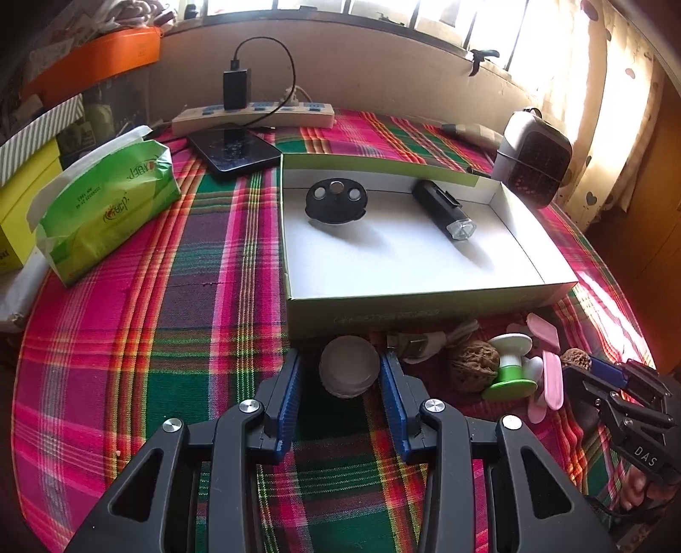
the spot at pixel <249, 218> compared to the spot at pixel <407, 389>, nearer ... The spot at pixel <407, 389>
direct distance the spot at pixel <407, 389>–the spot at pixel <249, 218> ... 16.6 cm
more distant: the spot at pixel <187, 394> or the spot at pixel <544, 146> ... The spot at pixel <544, 146>
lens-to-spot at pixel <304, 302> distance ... 10.9 cm
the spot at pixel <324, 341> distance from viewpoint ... 13.8 cm
